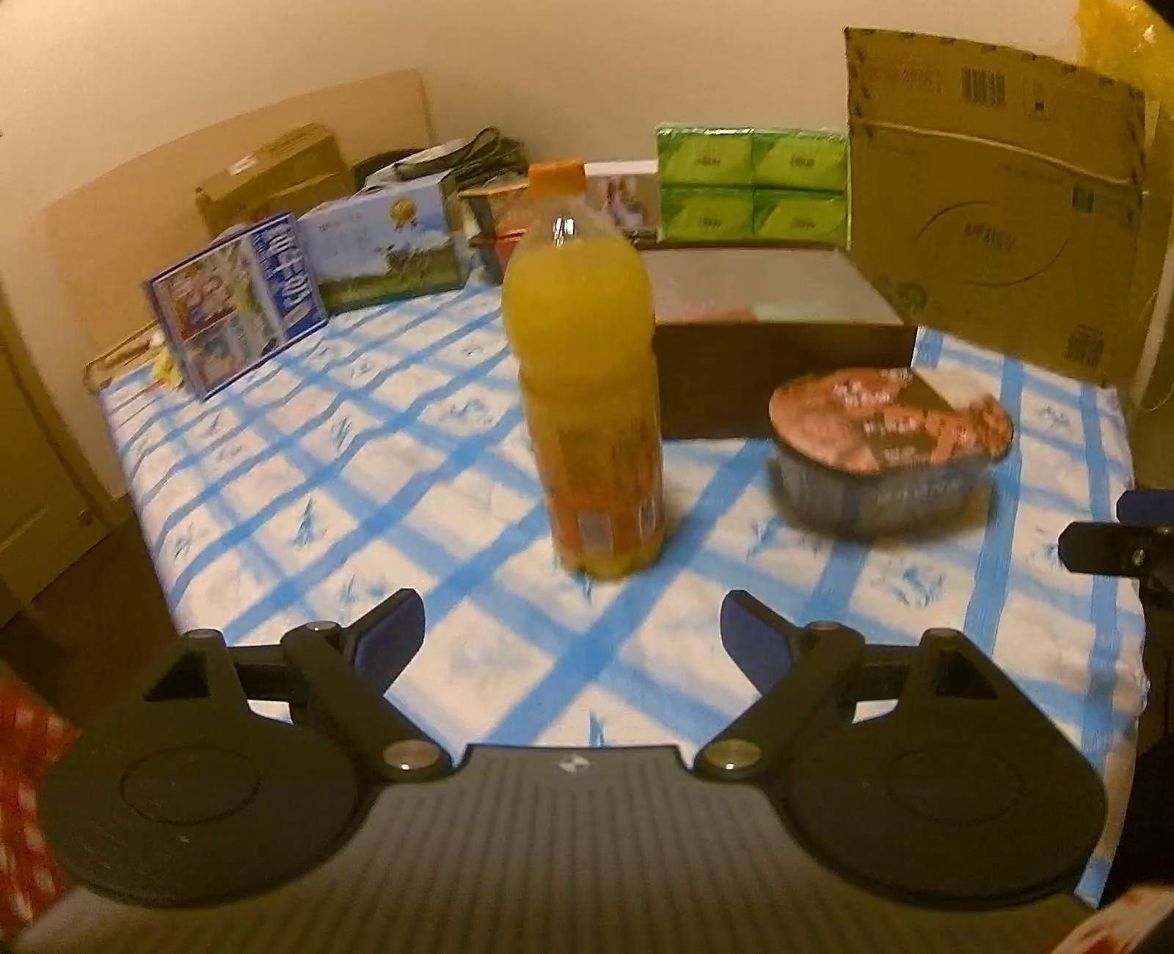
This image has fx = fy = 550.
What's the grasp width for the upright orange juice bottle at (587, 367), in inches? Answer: 3 in.
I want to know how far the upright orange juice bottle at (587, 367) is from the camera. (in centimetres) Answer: 30 cm.
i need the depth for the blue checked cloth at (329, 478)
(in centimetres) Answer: 53 cm.
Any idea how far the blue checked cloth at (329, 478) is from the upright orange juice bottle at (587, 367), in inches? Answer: 14 in.
